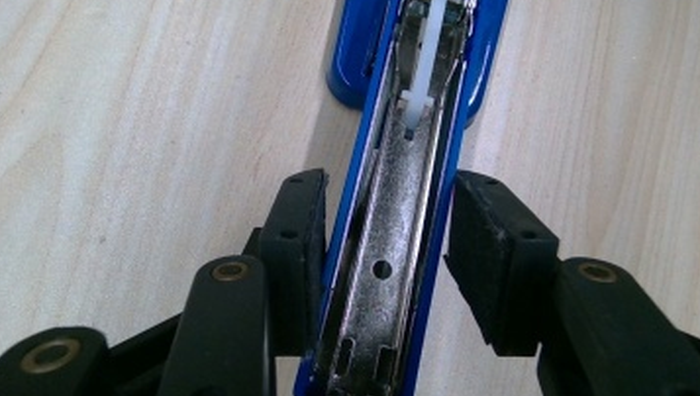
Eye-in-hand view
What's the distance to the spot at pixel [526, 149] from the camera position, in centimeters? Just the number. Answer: 14.1
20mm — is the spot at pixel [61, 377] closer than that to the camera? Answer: No.
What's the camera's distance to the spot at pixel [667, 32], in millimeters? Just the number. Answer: 157
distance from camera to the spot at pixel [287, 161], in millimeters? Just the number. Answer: 132
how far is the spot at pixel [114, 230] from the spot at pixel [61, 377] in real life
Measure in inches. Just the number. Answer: 3.1
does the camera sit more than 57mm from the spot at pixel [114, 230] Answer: Yes.
